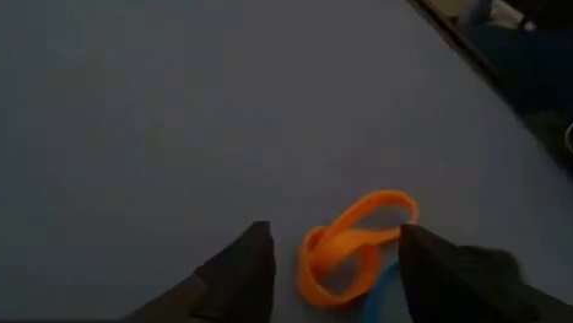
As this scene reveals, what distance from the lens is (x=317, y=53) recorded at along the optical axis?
0.188 metres

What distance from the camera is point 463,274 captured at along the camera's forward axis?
0.073 metres

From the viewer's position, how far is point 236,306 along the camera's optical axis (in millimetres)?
66

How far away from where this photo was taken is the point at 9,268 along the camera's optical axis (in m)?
0.109

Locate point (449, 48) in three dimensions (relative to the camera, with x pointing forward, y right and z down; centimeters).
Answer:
(21.3, 8.9, -6.1)

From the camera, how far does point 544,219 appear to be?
0.504 ft

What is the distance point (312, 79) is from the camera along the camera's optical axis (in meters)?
0.177

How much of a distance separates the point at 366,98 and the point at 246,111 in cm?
5.5

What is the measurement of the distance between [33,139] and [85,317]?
0.210 ft

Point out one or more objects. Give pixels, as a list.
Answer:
- blue band [369, 318]
- orange rubber band [352, 246]

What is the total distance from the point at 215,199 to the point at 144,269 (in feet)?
0.102

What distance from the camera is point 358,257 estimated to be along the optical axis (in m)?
0.129

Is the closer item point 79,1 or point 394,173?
point 394,173

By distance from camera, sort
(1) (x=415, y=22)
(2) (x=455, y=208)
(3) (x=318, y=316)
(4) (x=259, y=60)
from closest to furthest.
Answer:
(3) (x=318, y=316) → (2) (x=455, y=208) → (4) (x=259, y=60) → (1) (x=415, y=22)

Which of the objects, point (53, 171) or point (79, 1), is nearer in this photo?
point (53, 171)

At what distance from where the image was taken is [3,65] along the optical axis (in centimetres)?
15.0

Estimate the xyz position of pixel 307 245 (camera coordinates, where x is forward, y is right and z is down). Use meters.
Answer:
(0.125, 0.007, 0.027)

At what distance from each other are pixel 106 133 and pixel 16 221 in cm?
3.9
